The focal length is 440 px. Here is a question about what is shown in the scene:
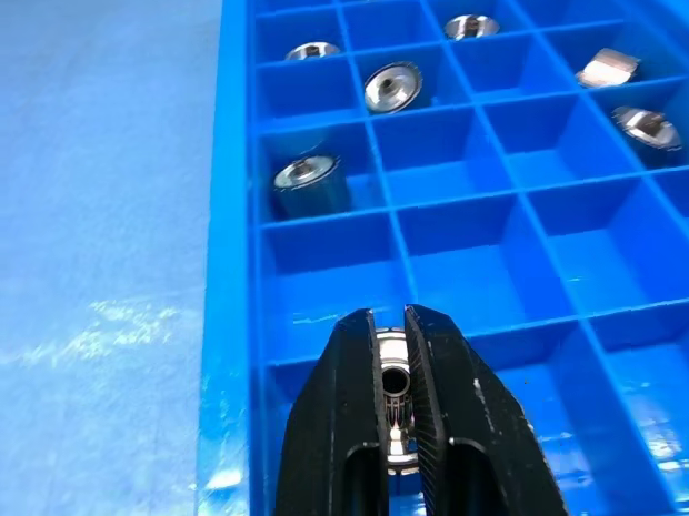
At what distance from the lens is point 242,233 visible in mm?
140

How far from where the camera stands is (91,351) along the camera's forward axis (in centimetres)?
19.6

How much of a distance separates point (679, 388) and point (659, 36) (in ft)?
0.553

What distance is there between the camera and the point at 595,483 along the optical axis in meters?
0.141

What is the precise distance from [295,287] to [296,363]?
0.216 feet

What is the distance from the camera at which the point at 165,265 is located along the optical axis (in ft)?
0.723

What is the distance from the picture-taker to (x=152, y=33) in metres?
0.338

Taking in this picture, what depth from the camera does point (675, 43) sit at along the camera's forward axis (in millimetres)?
204

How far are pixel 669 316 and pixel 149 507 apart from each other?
19.8 centimetres

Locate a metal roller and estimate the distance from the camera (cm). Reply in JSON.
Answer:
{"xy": [393, 384], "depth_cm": 9.6}

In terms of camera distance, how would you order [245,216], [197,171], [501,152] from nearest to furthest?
[245,216], [501,152], [197,171]

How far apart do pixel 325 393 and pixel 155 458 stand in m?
0.136

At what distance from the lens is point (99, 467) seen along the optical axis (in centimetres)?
16.9

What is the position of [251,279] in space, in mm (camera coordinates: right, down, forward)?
(-28, 7, 135)

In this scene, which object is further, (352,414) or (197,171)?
(197,171)

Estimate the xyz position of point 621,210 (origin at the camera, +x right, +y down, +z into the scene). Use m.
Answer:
(0.117, -0.020, 0.183)

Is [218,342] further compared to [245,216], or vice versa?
[245,216]

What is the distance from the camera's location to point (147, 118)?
0.284 meters
